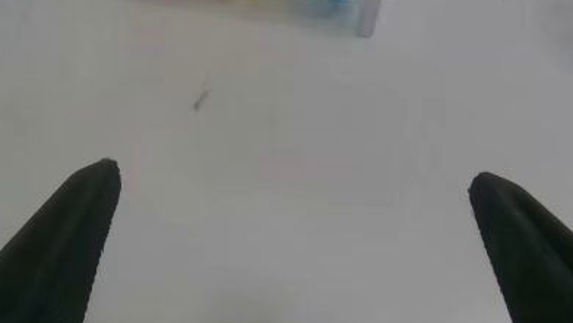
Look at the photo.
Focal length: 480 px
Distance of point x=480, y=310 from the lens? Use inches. Maybe 10.1 in.
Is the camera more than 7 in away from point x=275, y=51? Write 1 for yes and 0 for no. 1
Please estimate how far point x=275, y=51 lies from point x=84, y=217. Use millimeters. My estimate is 265 mm.
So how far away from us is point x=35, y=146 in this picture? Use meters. About 0.310 m from the camera.
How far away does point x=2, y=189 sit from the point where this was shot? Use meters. Close to 0.296 m.
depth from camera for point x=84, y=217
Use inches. The camera is 3.7 in from point x=84, y=217.
